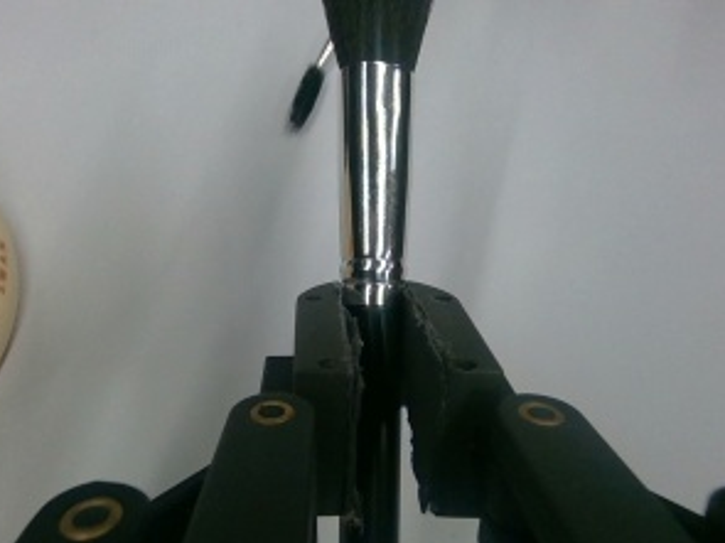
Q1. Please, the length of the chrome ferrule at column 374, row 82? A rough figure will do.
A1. Probably 43 mm.

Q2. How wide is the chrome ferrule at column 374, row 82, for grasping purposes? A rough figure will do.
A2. 11 mm or so.

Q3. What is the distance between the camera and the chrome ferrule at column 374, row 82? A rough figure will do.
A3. Close to 94 mm.

